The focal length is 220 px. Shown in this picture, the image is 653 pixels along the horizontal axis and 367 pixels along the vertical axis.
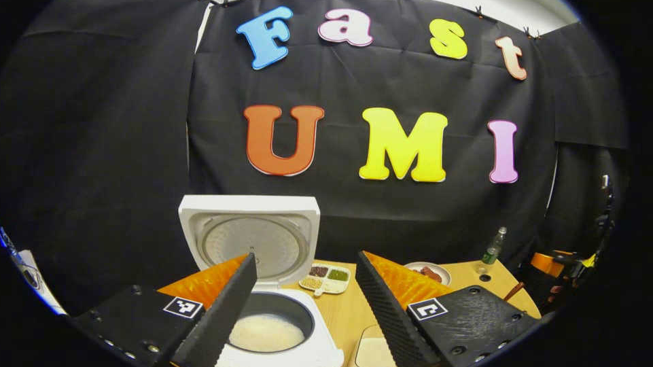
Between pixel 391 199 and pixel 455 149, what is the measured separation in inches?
13.11

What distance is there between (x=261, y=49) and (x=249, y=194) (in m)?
0.67

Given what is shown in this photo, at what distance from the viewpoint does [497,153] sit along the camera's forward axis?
2.187 feet

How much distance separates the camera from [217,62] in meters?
0.70

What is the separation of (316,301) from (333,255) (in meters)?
0.32

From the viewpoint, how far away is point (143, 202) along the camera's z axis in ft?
1.94

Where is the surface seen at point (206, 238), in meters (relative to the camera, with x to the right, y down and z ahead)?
(-0.196, 0.110, 0.313)

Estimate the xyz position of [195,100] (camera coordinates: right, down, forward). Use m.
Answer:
(-0.548, -0.379, 0.721)

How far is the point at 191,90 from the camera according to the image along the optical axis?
2.322 feet

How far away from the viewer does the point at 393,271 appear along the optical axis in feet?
0.39

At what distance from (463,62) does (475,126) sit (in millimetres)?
302

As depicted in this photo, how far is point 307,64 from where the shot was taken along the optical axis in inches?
27.92

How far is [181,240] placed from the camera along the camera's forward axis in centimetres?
76.1

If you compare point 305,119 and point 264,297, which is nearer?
point 264,297

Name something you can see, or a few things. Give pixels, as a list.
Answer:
- white rice cooker (283, 356)

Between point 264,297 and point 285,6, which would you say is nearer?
point 264,297

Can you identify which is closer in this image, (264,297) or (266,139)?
(264,297)

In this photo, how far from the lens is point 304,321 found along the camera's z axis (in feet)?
1.16
